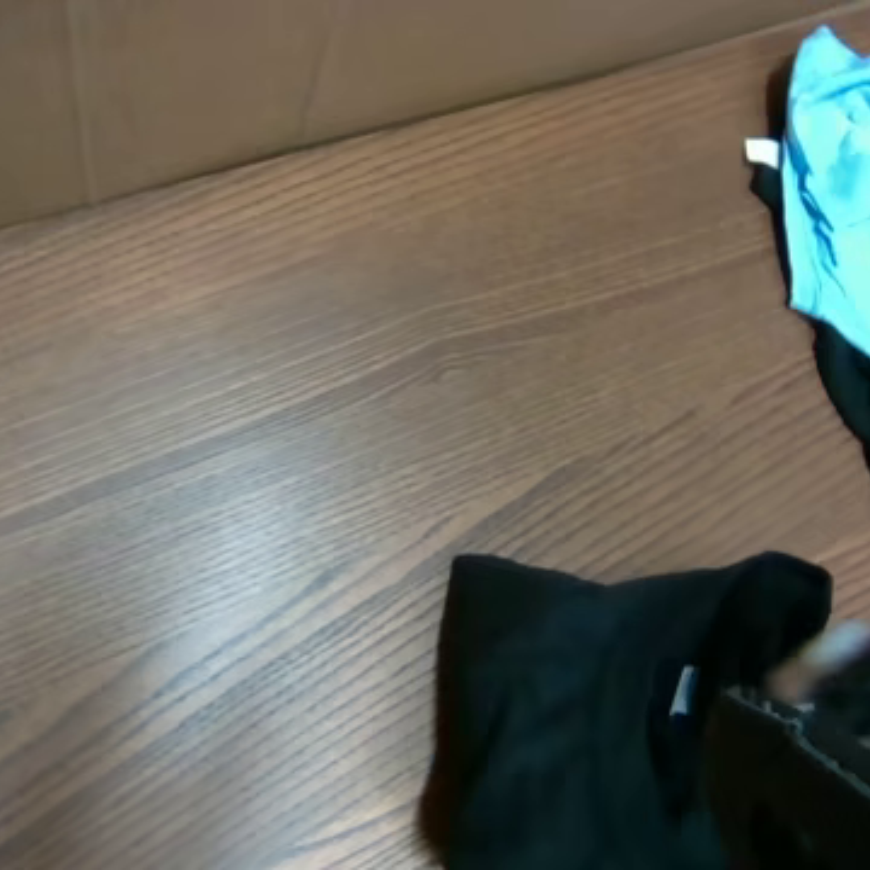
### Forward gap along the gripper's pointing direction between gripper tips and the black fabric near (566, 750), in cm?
20.4 cm

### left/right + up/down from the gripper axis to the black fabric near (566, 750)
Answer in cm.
11.2 cm to the right, 23.2 cm down

